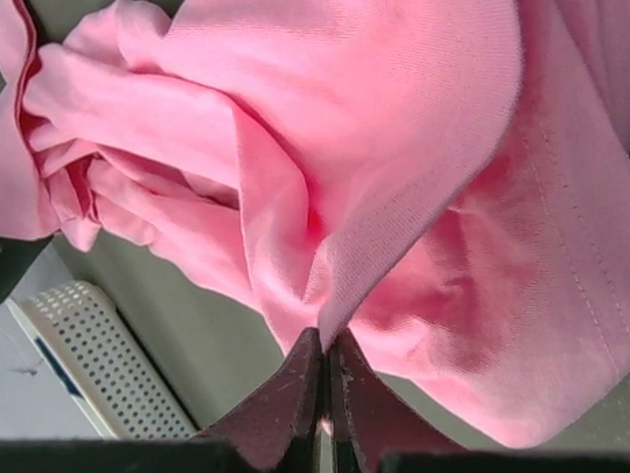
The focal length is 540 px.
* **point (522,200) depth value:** 132 millimeters.
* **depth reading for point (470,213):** 147 millimeters.
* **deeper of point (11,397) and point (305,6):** Point (11,397).
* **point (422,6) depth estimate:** 136 millimeters.
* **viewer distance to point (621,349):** 127 millimeters.
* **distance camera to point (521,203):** 132 millimeters.
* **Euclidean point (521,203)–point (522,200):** 1 millimeter.
